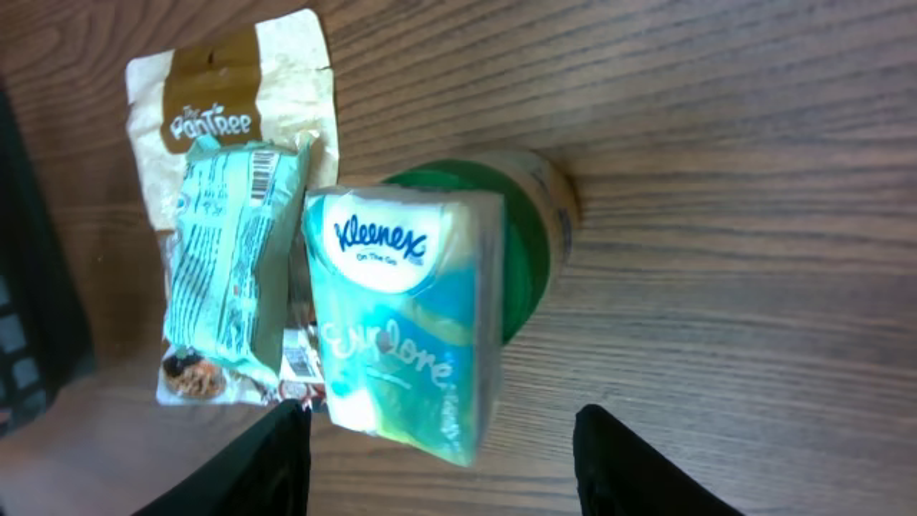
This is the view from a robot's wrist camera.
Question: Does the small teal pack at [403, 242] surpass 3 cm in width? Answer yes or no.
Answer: Yes.

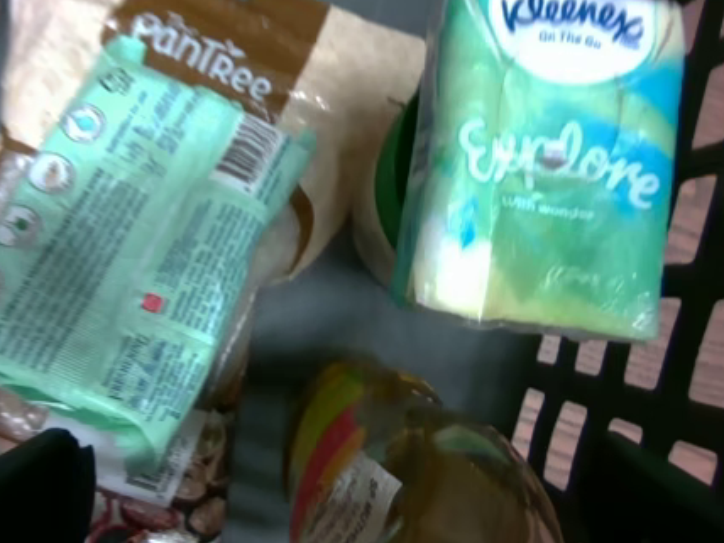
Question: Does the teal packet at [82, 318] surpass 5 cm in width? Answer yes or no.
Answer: Yes.

